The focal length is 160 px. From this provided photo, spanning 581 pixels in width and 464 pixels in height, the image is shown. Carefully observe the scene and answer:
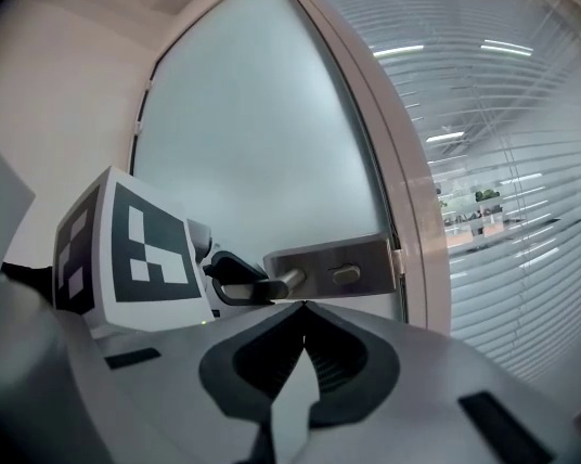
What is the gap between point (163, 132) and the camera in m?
0.423

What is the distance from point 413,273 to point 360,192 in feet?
0.405

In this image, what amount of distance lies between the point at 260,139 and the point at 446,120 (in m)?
0.290

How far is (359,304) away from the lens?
214 millimetres

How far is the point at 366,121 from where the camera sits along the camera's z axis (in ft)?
0.563

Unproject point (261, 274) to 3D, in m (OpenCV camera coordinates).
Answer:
(-0.039, 0.058, 0.220)

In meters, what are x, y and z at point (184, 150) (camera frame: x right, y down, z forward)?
(-0.277, -0.206, 0.359)

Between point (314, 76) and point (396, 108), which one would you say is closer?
point (396, 108)

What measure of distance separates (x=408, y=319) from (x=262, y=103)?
0.424 m

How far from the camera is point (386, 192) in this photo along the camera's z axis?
173 millimetres

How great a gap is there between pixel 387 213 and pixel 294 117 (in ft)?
0.693

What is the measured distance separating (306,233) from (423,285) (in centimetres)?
17.0

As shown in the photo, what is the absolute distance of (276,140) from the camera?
0.823ft

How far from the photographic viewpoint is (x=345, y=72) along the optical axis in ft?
0.576

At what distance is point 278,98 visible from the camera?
0.247 metres

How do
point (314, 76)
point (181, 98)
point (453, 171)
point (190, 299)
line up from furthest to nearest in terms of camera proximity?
point (181, 98)
point (314, 76)
point (453, 171)
point (190, 299)

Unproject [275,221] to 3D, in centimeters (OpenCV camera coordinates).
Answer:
(-2.3, -1.6, 25.9)

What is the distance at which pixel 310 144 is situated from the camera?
228mm

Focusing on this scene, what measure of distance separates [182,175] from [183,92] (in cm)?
32.7

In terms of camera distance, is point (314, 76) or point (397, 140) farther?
point (314, 76)

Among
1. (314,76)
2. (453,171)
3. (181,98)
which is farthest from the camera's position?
(181,98)

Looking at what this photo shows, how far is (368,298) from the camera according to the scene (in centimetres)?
20.8

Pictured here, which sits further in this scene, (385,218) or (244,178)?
(244,178)
